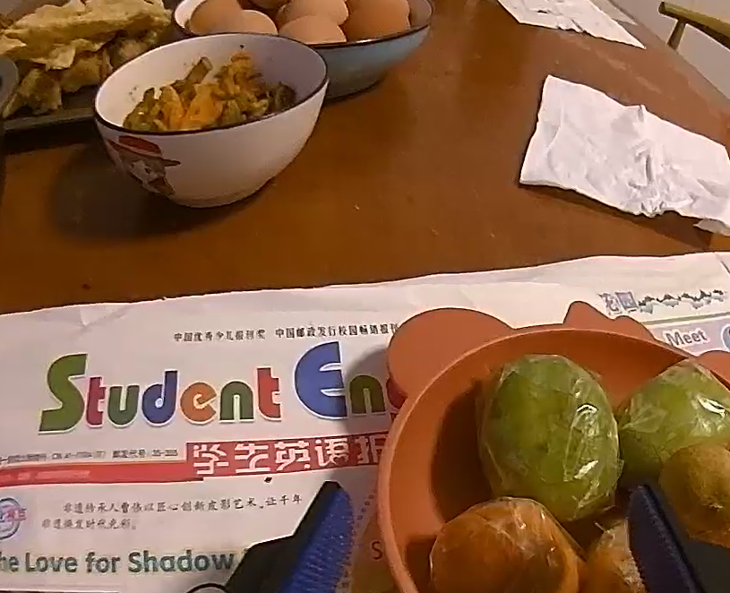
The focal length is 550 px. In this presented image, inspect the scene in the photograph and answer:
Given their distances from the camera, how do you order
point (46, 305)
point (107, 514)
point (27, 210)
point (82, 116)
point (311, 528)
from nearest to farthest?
point (311, 528)
point (107, 514)
point (46, 305)
point (27, 210)
point (82, 116)

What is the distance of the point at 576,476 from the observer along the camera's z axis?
13.7 cm

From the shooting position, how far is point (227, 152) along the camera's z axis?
221 mm

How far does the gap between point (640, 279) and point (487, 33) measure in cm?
33.9

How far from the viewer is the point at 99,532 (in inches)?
5.95

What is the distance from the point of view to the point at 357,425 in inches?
7.29

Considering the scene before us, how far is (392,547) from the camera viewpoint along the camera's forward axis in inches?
5.17

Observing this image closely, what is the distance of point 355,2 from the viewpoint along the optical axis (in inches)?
14.45

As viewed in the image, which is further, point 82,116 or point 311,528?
point 82,116

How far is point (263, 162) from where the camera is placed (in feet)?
0.786

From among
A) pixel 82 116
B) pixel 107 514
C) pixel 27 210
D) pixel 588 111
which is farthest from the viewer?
pixel 588 111

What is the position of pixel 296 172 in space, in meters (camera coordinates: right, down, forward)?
(-0.038, -0.066, 0.291)

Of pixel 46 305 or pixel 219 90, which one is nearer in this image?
pixel 46 305

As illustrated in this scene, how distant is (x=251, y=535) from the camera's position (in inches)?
6.12

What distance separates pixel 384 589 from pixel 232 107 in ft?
0.774

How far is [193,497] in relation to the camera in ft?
0.532

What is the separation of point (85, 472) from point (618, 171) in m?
0.327

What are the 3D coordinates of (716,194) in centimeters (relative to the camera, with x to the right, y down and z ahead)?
(21.8, -7.2, 29.6)

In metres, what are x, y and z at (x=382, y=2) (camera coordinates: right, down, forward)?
(0.002, -0.216, 0.366)

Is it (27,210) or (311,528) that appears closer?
(311,528)

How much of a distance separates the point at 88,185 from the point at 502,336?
237 mm

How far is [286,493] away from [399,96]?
0.282m

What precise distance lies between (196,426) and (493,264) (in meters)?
0.150
